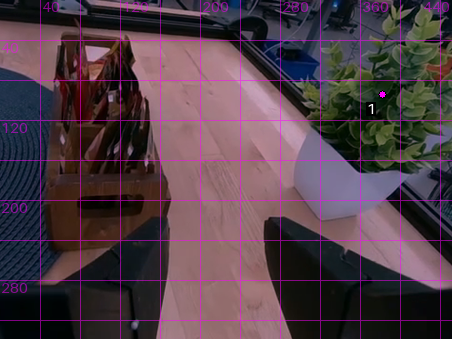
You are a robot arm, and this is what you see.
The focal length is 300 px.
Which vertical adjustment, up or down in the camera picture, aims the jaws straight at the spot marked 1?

up

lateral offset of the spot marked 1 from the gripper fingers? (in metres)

0.120 to the right

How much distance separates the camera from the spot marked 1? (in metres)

0.201

